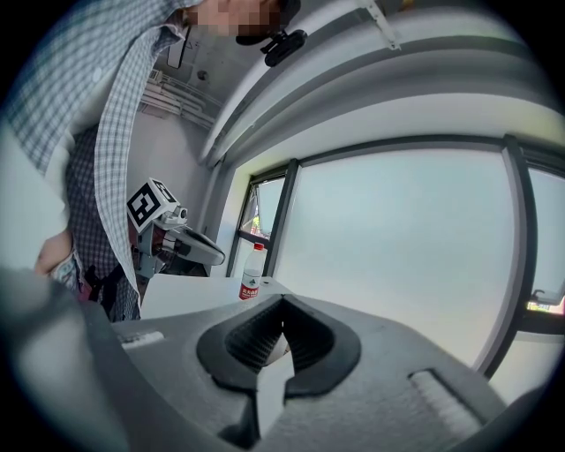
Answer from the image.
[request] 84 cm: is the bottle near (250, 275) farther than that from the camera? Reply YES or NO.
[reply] NO
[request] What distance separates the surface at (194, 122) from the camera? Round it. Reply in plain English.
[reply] The distance from the camera to the surface at (194, 122) is 192 cm.
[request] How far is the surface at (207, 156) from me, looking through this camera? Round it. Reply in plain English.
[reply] The camera sees the surface at (207, 156) at a depth of 212 cm.
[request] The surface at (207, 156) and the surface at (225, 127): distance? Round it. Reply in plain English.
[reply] The Euclidean distance from the surface at (207, 156) to the surface at (225, 127) measures 63 cm.
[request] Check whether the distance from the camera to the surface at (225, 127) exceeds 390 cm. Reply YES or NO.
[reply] NO
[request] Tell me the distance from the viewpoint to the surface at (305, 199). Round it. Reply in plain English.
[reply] The z-distance from the camera to the surface at (305, 199) is 117 cm.
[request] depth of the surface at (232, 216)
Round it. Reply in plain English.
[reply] In camera coordinates, the surface at (232, 216) has a depth of 178 cm.
